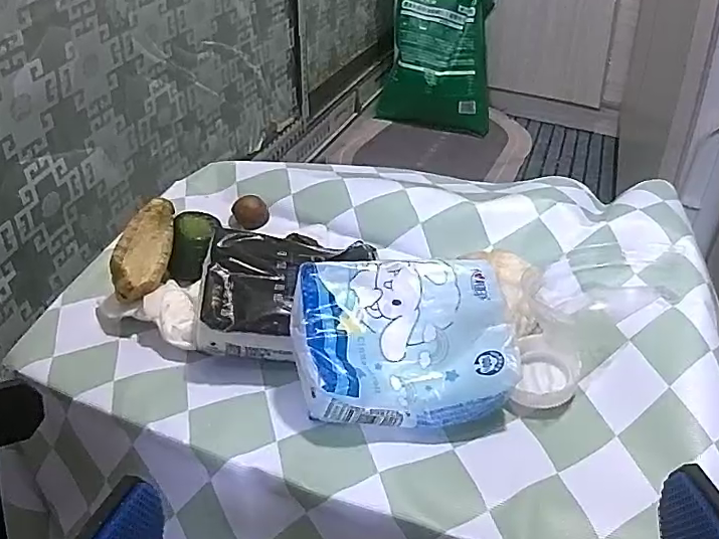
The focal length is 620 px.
[request] How much is the width of the blue-and-white tissue pack @ (390, 341), in millimetres? Roughly is fine.
[reply] 79
[request] what depth is the blue-and-white tissue pack @ (390, 341) at
In millimetres, please. Roughly is fine.
[reply] 217
